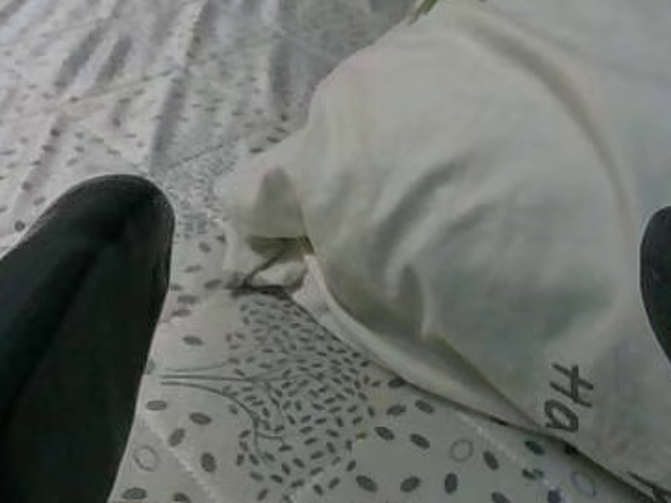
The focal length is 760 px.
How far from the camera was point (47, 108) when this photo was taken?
19.60 inches

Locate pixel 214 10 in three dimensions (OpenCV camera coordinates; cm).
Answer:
(-10.5, -20.7, 63.9)

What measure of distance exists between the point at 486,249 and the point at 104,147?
276mm

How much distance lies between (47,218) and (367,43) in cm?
56.0

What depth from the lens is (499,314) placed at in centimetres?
29.4

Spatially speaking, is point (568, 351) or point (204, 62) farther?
point (204, 62)

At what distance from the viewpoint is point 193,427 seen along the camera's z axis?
32.1 centimetres

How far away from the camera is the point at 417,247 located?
0.999 ft

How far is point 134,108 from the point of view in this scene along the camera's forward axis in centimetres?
50.7

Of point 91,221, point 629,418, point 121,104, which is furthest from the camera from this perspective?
point 121,104

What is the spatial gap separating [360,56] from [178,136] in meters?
0.165

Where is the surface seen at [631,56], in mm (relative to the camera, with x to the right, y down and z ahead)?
(117, -77, 290)

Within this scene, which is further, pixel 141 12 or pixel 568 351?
pixel 141 12

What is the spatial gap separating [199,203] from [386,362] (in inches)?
6.05

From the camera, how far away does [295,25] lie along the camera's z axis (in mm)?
630

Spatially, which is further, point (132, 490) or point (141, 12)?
point (141, 12)

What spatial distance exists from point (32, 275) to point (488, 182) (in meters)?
0.235

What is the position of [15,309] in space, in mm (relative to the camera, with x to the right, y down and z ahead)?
(-28, 5, 69)

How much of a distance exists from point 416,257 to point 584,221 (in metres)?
0.069

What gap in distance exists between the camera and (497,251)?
28.7 cm

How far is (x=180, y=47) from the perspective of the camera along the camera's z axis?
1.906 feet

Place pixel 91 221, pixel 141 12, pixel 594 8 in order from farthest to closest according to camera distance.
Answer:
1. pixel 141 12
2. pixel 594 8
3. pixel 91 221

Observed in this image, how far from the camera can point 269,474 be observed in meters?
0.309
